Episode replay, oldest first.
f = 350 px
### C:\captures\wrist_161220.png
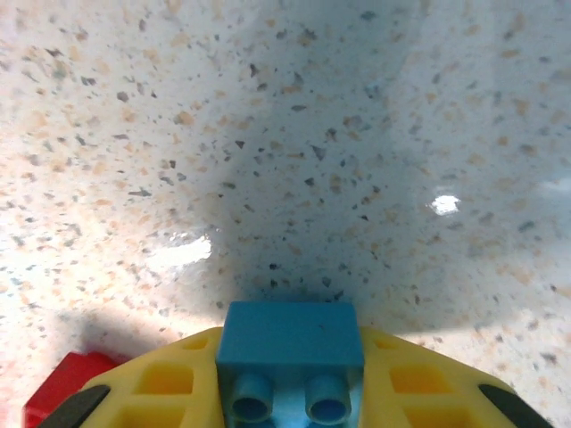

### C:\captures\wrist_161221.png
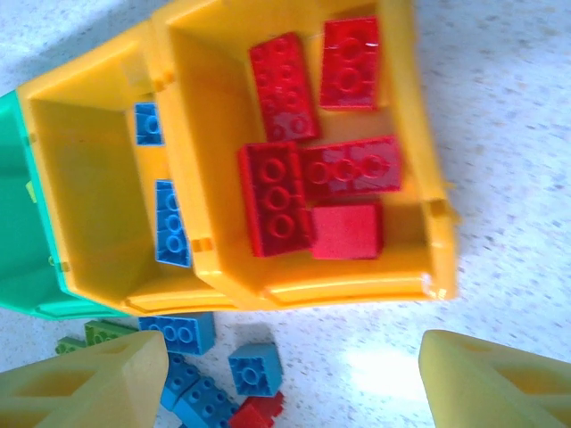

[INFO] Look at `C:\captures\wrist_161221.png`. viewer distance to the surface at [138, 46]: 0.19 metres.
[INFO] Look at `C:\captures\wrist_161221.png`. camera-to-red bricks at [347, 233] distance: 0.20 metres.
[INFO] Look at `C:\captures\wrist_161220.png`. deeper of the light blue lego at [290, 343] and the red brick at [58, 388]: The red brick.
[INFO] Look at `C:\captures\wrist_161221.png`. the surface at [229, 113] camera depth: 0.21 metres.
